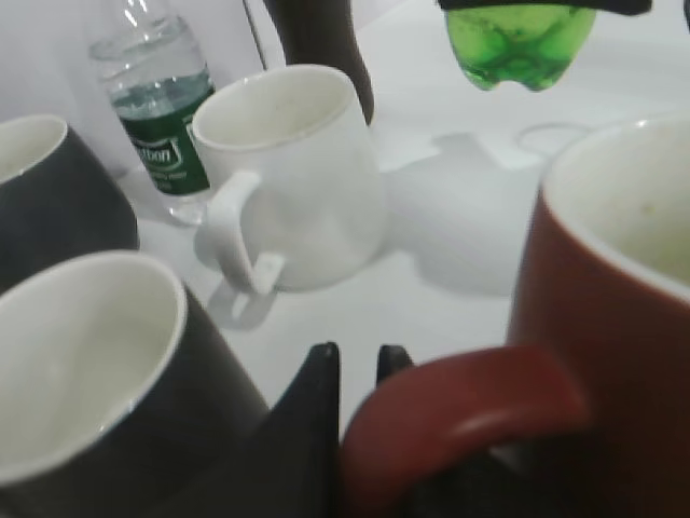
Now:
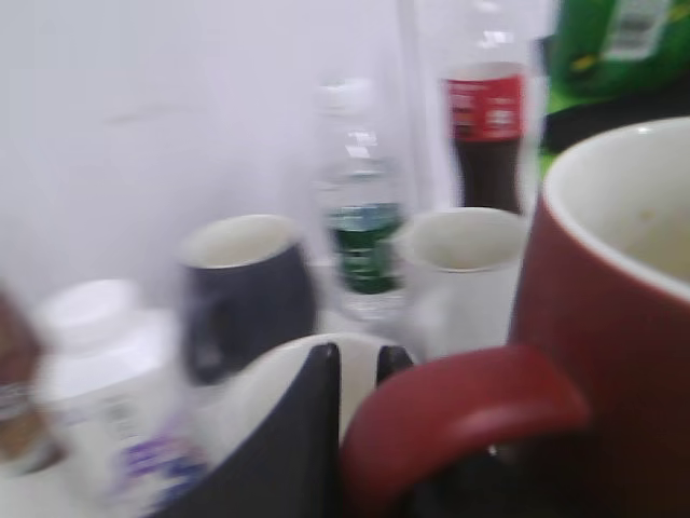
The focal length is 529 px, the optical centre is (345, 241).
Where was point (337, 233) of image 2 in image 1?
[135, 124]
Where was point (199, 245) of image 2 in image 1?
out of view
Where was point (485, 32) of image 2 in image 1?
out of view
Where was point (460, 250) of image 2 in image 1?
[287, 122]
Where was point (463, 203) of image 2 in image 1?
[294, 66]
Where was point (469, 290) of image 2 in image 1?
[284, 168]
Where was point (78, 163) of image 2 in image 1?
out of view
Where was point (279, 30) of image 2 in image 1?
out of view
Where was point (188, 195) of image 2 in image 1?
out of view
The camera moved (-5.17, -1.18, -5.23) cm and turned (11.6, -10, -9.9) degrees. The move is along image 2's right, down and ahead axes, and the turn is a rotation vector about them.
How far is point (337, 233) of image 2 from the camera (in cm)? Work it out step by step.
In image 1: (135, 124)
Lens distortion: small
Corrected for the turn = (135, 124) rotated by (-11.6, 10, 9.9) degrees = (252, 212)
Disparity in x = 252 - 337 = -85 px
Pixels from centre = 252 - 345 = -93 px
Depth = (focal length · move right - pixels from centre · move ahead) / disparity = (529 · (-5.17) - (-93) · (-5.23)) / (-85) = (-2734.93 - 486.39) / (-85) = -3221.32 / (-85) = 37.9 cm
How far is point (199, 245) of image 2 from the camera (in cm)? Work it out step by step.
In image 1: out of view, so can't triangulate
Estimated depth ≈ 37.8 cm
